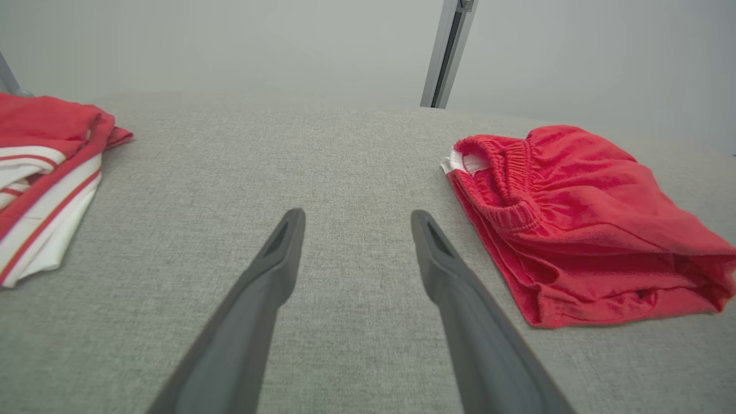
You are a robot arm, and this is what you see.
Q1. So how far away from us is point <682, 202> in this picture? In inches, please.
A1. 10.5 inches

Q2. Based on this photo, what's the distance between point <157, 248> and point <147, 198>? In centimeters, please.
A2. 5.3 centimeters

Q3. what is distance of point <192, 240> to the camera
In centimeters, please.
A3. 17.6 centimeters

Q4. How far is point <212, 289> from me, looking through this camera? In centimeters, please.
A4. 15.4 centimeters

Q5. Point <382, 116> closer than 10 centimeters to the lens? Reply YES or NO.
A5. NO

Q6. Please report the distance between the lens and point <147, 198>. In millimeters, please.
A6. 200 millimeters

